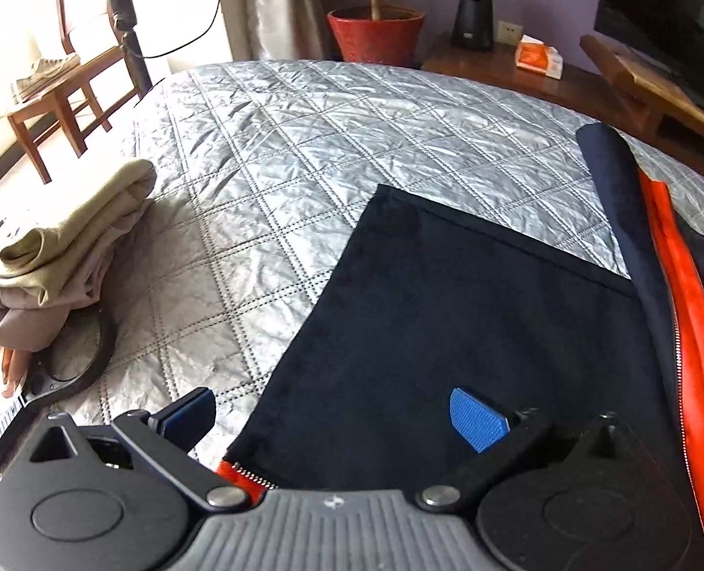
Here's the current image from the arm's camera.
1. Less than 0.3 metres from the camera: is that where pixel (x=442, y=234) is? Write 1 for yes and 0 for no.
1
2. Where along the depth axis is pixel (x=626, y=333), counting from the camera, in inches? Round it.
7 inches
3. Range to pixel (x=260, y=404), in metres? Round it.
0.17 metres
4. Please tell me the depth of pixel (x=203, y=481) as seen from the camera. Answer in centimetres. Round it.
6 centimetres
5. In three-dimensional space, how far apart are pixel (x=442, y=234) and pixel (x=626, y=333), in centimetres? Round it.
14 centimetres
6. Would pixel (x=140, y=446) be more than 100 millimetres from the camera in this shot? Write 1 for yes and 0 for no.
0
